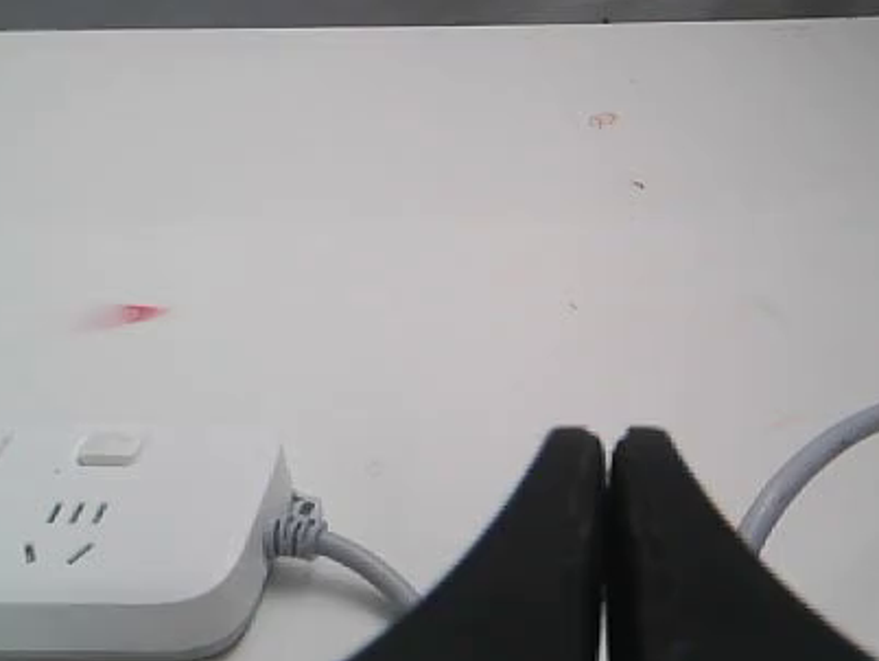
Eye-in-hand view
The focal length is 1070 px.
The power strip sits 236 mm from the gripper's fingertips.
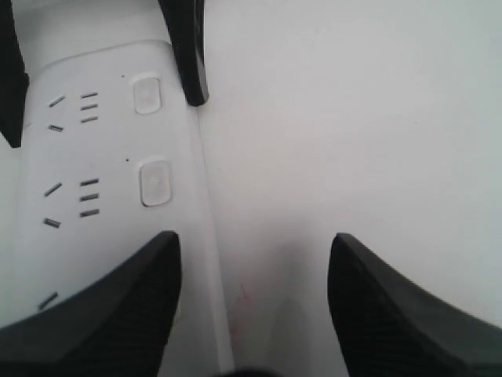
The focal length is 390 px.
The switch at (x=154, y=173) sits 59 mm from the gripper's fingertips.
